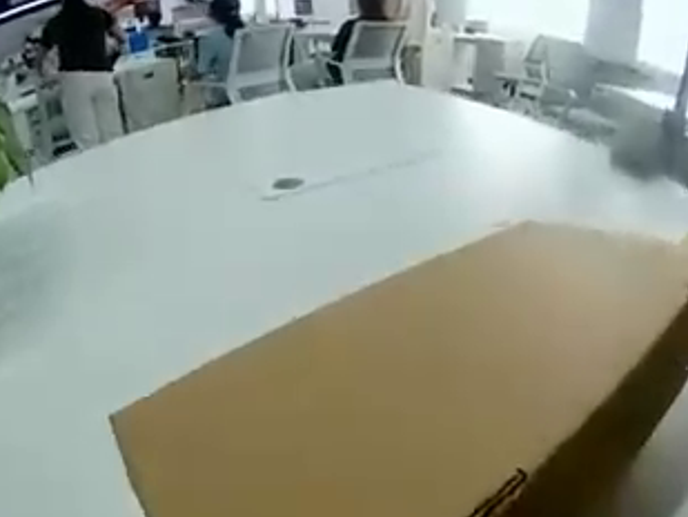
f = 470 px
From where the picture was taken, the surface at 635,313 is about 16.5 centimetres away.
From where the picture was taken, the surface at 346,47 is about 287.2 centimetres away.
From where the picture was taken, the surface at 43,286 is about 45.9 centimetres away.
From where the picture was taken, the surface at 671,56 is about 320.5 centimetres away.
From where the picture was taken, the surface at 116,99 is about 246.4 centimetres away.
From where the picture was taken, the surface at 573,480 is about 11.4 centimetres away.
